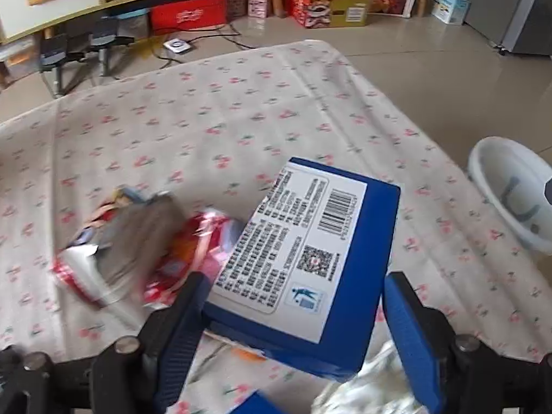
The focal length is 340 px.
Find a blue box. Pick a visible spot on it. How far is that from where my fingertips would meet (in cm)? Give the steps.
Where the fingertips would meet: pixel (294, 281), depth ≈ 13.1 cm
Blue box: pixel (304, 266), depth ≈ 11.0 cm
Ahead = object depth - fingertip depth = 11.0 - 13.1 = -2.1 cm
Right of the fingertips ≈ 0.3 cm
Down from the fingertips ≈ -1.1 cm
Straight-line distance = sqrt(ahead^2 + right^2 + down^2) = sqrt((-2.1)^2 + 0.3^2 + (-1.1)^2) = 2.4 cm
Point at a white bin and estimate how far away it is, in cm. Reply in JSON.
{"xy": [510, 190], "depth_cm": 45.9}
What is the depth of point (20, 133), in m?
0.295
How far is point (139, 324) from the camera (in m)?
0.206
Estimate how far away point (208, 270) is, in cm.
21.2
